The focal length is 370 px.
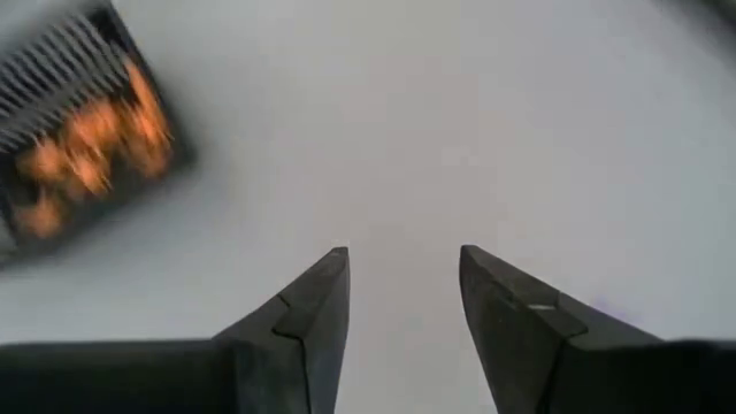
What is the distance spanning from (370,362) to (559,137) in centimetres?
17.8

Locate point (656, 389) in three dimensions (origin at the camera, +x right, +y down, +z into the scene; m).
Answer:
(0.033, 0.021, 0.043)

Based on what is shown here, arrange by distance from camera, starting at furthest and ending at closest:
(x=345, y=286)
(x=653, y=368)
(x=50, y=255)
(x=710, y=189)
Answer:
1. (x=50, y=255)
2. (x=710, y=189)
3. (x=345, y=286)
4. (x=653, y=368)

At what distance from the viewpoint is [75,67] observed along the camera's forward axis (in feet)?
0.766

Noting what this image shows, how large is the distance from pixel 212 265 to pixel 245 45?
0.155m

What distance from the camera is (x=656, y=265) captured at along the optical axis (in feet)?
0.689

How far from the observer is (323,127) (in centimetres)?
24.7

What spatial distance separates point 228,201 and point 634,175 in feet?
0.828

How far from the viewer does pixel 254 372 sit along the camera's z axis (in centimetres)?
4.0

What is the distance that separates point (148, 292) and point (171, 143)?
100 millimetres

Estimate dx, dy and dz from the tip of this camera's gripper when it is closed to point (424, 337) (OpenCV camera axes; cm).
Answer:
(2.3, 5.8, 10.6)

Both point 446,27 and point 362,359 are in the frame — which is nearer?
point 362,359

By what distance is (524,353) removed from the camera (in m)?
0.071

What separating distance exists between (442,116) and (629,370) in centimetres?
20.9

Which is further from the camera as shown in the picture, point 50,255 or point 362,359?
point 50,255

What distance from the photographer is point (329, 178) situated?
240 millimetres

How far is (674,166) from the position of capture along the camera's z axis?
0.219m

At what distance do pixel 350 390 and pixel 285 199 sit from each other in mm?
121

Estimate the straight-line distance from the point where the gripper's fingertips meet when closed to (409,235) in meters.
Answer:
0.119

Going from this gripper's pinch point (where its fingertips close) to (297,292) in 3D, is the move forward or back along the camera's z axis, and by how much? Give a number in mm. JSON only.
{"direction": "back", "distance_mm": 35}

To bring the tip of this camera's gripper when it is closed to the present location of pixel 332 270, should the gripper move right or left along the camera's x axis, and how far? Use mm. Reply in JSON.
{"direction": "left", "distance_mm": 19}

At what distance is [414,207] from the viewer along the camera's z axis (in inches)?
9.06

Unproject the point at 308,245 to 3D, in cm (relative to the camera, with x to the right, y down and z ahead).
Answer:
(-3.7, 2.5, 23.2)

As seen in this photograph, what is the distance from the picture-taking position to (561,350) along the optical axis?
6.0 cm

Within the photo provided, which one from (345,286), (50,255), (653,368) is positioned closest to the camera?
(653,368)

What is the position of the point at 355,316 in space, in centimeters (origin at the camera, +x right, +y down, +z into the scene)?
(-0.7, 6.6, 22.1)

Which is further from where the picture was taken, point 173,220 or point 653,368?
point 173,220
